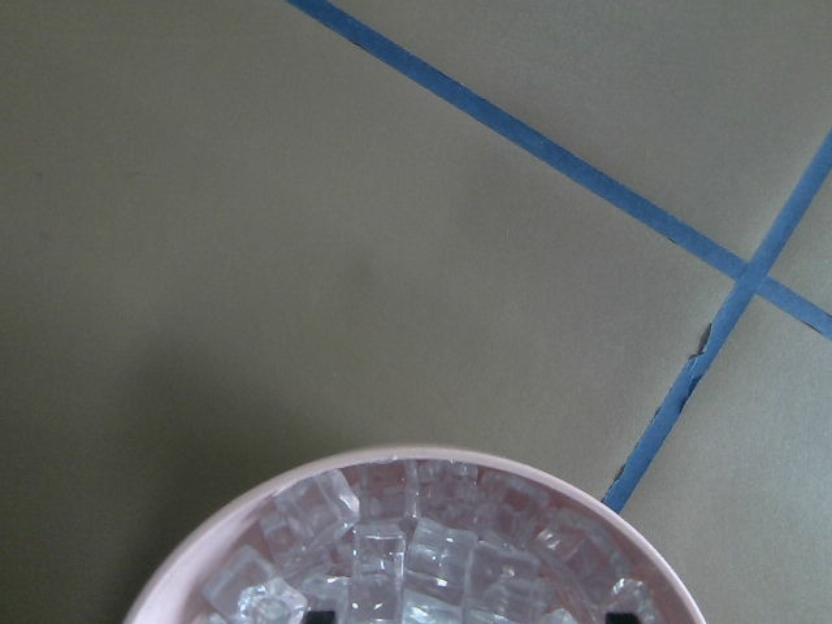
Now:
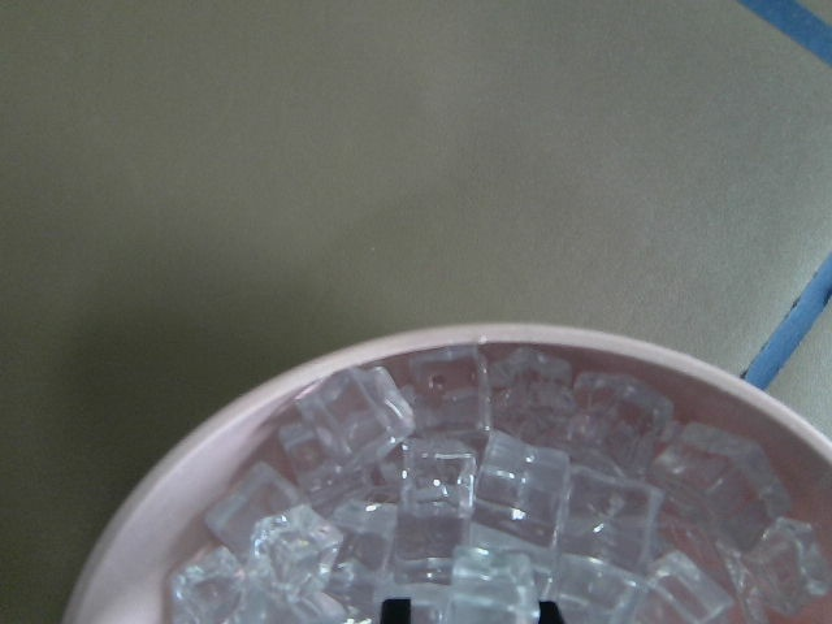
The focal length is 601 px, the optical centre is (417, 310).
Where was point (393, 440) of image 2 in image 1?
[346, 525]
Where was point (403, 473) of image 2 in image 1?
[354, 552]
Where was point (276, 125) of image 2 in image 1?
[262, 282]
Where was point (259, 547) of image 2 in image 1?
[244, 611]
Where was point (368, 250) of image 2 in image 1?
[331, 375]
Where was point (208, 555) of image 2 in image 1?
[204, 620]
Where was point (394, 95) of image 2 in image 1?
[351, 261]
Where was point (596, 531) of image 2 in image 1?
[494, 593]
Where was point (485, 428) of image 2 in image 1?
[412, 516]
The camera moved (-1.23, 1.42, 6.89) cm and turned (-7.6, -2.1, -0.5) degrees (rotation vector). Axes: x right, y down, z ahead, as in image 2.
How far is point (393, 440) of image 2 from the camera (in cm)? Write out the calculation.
Same point in image 1: (346, 525)
Lens distortion: small
Without the rotation = (346, 525) rotated by (7.6, 2.1, 0.5) degrees = (369, 438)
Parallax in x = 369 - 393 = -24 px
Pixels from centre = 369 - 417 = -48 px
Depth = (focal length · move right - pixels from centre · move ahead) / parallax = (601 · (-1.23) - (-48) · 6.89) / (-24) = (-739.23 - (-330.72)) / (-24) = -408.51 / (-24) = 17.0 cm
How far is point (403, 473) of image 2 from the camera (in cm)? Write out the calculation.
Same point in image 1: (354, 552)
Lens distortion: small
Without the rotation = (354, 552) rotated by (7.6, 2.1, 0.5) degrees = (377, 463)
Parallax in x = 377 - 403 = -26 px
Pixels from centre = 377 - 417 = -40 px
Depth = (focal length · move right - pixels from centre · move ahead) / parallax = (601 · (-1.23) - (-40) · 6.89) / (-26) = (-739.23 - (-275.6)) / (-26) = -463.63 / (-26) = 17.8 cm
